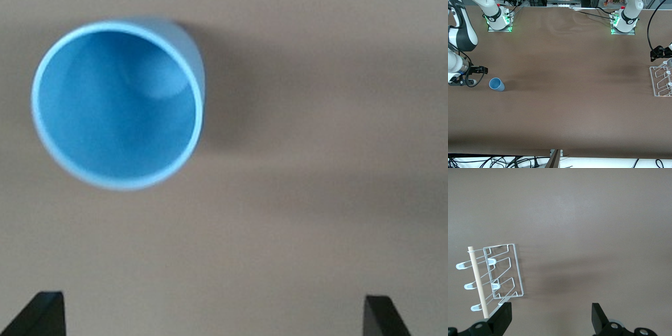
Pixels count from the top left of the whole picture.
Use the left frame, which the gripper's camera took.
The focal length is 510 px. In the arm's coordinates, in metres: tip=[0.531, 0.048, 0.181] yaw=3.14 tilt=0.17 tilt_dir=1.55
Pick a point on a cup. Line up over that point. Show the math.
Cup: at (119, 106)
Going straight down, the gripper lands at: (234, 130)
Offset right in the image: about -0.071 m
Offset up in the image: about 0.023 m
Image right, in the arm's axes = (cos(yaw), sin(yaw)) = (cos(3.14), sin(3.14)) = (-1.000, 0.002)
Image up, in the arm's axes = (-sin(yaw), cos(yaw)) = (-0.002, -1.000)
Move = offset right * image right + offset up * image up = -0.071 * (-1.000, 0.002) + 0.023 * (-0.002, -1.000) = (0.071, -0.023) m
Target = tip + move = (0.531, 0.048) + (0.071, -0.023) = (0.602, 0.025) m
Length of the move = sqrt(0.071^2 + (-0.023)^2) = 0.075 m
Already lined up (within 0.02 m)? 0.075 >= 0.02, so no
